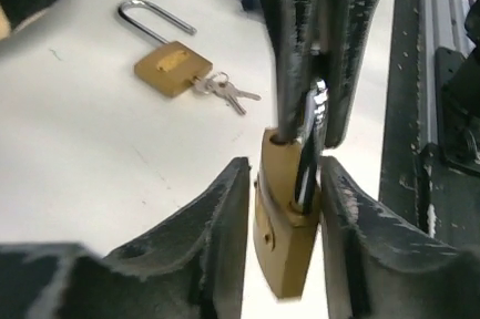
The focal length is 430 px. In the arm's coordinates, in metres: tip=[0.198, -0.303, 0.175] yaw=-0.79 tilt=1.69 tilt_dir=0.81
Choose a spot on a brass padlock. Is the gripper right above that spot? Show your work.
Brass padlock: pixel (285, 230)
Going straight down, the gripper lands at: (283, 164)
Error right in the picture ≈ 0.001 m
Error up in the picture ≈ -0.025 m
Picture right, in the arm's axes = (cos(yaw), sin(yaw)) = (cos(-0.79), sin(-0.79)) = (0.704, -0.710)
Picture up, in the arm's axes = (-sin(yaw), cos(yaw)) = (0.710, 0.704)
Move = error right × picture right + error up × picture up = 0.001 × (0.704, -0.710) + (-0.025) × (0.710, 0.704) = (-0.017, -0.018) m
Target = tip + move = (0.198, -0.303) + (-0.017, -0.018) = (0.181, -0.321) m
Distance to move = √((-0.017)² + (-0.018)²) = 0.025 m
Lined up (within 0.02 m)? 0.025 ≥ 0.02, so no
